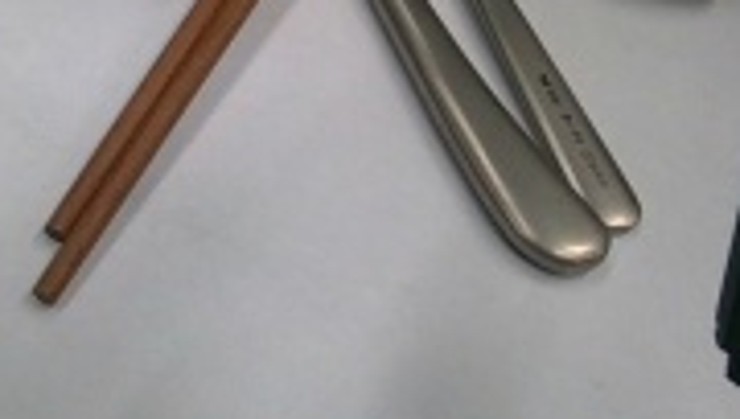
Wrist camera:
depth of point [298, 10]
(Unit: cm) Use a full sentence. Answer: In camera coordinates, point [298, 10] has a depth of 20.3cm.
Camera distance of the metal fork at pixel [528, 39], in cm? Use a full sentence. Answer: Measured from the camera, the metal fork at pixel [528, 39] is 20.7cm away.
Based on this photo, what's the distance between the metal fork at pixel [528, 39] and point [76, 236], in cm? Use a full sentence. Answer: The segment joining the metal fork at pixel [528, 39] and point [76, 236] has a length of 11.2cm.
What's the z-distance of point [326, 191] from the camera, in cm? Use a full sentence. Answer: The depth of point [326, 191] is 17.4cm.
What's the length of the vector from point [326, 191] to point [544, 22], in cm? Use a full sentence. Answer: distance from point [326, 191] to point [544, 22] is roughly 7.9cm
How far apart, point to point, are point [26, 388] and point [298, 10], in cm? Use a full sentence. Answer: Between point [26, 388] and point [298, 10], the distance is 10.6cm.
